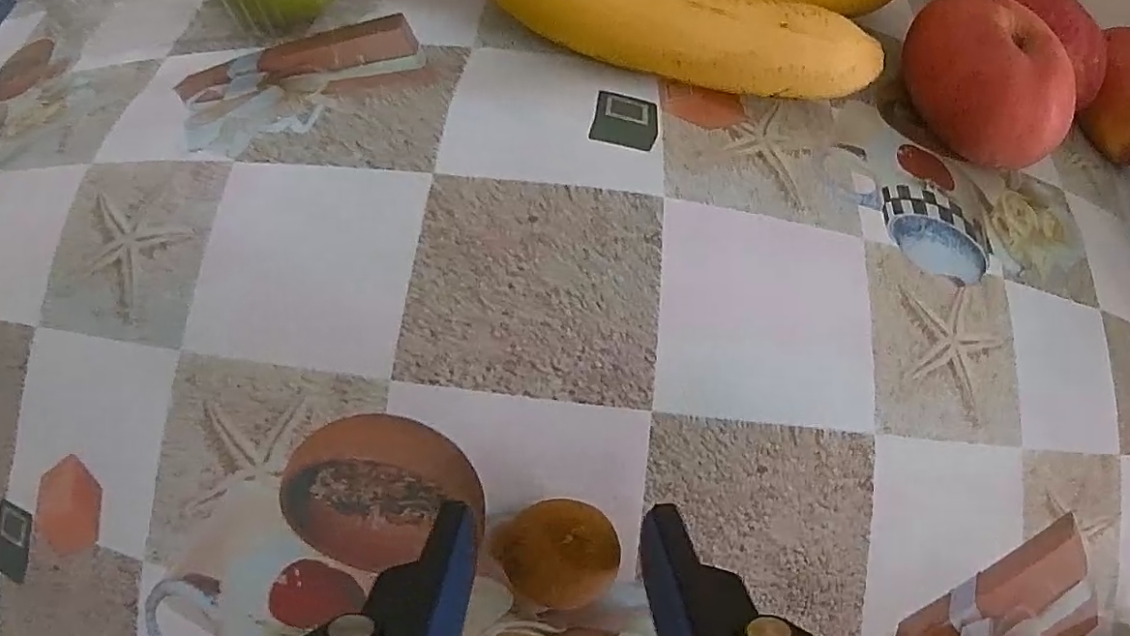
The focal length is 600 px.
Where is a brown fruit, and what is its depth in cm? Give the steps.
Position in the image: (560, 551)
Edge pixels: (510, 584), (610, 522)
Size in pixels = √((610 − 510)² + (584 − 522)²) = 118 px
Real size ≈ 2.6 cm
Depth = focal length × real size / size in pixels = 600 × 2.6 / 118 = 13.2 cm
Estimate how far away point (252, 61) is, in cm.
18.1
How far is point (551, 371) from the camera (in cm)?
15.1
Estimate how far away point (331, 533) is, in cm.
13.8
